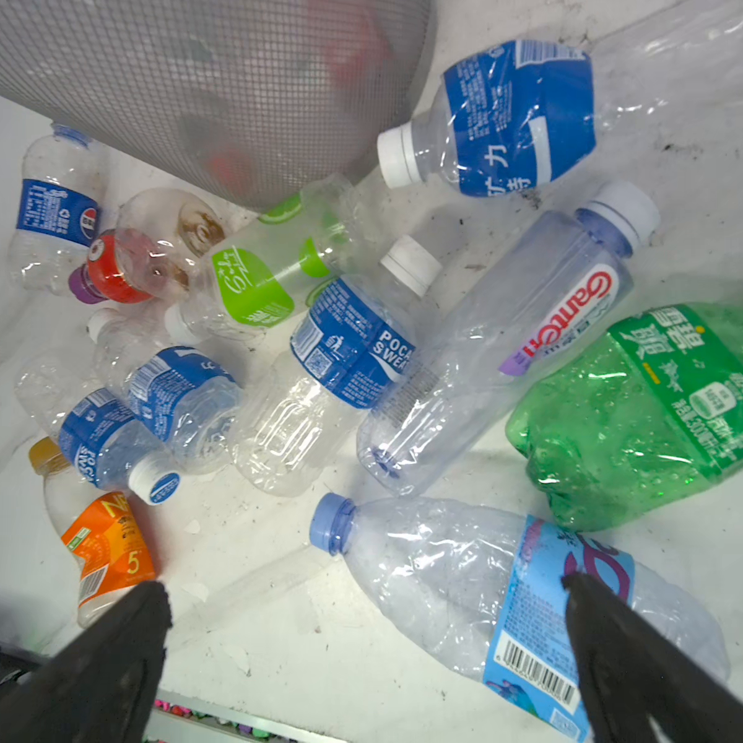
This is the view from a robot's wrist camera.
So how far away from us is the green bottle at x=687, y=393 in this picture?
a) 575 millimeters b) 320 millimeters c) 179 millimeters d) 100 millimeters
c
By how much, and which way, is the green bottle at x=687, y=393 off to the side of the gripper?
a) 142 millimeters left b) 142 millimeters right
b
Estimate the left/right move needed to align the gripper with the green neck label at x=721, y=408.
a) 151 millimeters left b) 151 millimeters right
b
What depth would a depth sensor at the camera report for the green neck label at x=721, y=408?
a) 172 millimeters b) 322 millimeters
a
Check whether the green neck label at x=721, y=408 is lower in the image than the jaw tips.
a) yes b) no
b
